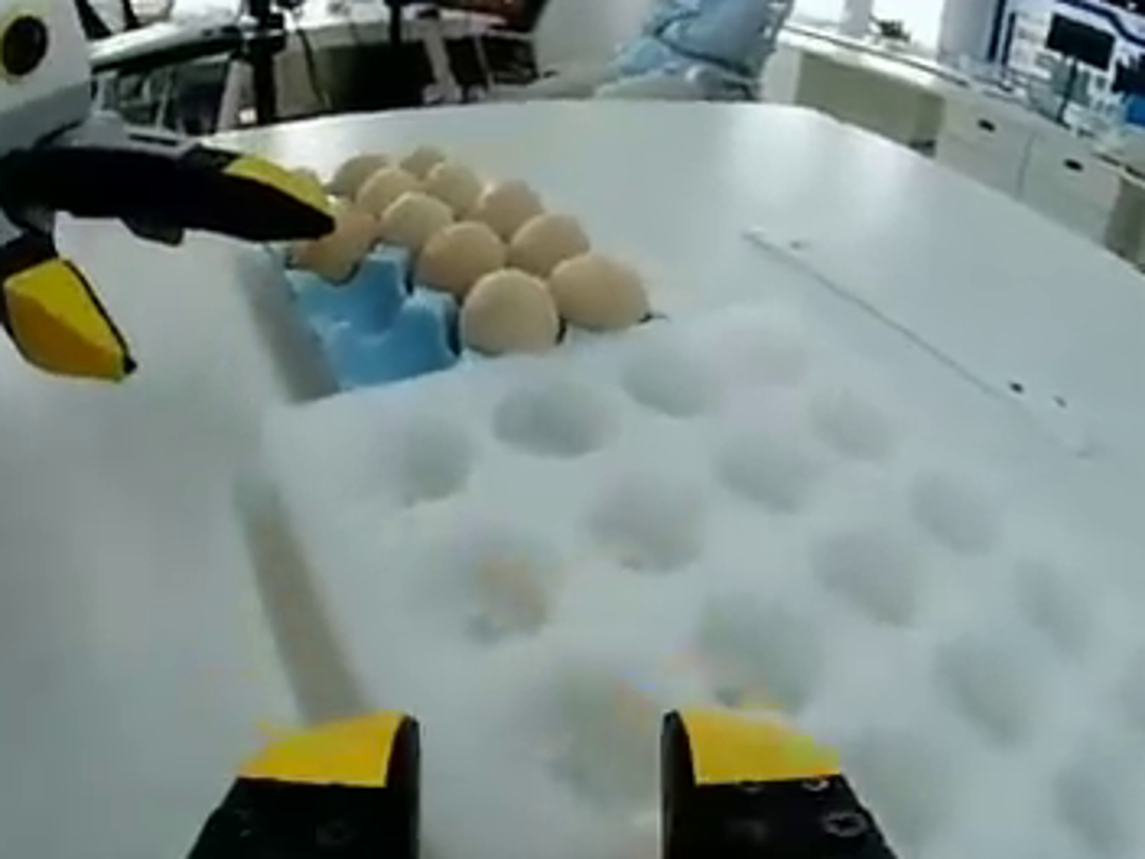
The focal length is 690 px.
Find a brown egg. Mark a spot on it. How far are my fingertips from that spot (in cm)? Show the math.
Where the fingertips would meet: pixel (595, 675), depth ≈ 12.8 cm
Brown egg: pixel (466, 248), depth ≈ 30.2 cm
Forward = object depth - fingertip depth = 30.2 - 12.8 = 17.4 cm
Right of the fingertips ≈ -4.4 cm
Down from the fingertips ≈ -12.1 cm
Distance = √(forward² + right² + down²) = √(17.4² + (-4.4)² + (-12.1)²) = 21.6 cm
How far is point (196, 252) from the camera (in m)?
0.41
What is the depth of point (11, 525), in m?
0.21
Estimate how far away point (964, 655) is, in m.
0.16
